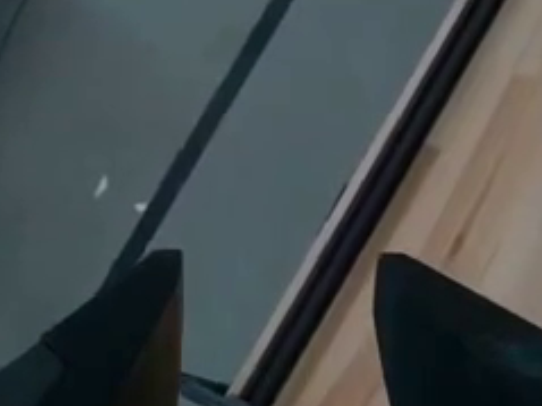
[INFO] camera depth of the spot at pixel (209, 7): 2.15 meters
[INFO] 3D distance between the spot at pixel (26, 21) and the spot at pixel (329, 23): 1.32 meters
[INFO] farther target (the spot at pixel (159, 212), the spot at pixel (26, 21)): the spot at pixel (26, 21)
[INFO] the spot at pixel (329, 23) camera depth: 1.89 meters
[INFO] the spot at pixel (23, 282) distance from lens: 2.11 meters
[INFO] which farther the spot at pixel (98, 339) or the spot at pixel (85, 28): the spot at pixel (85, 28)
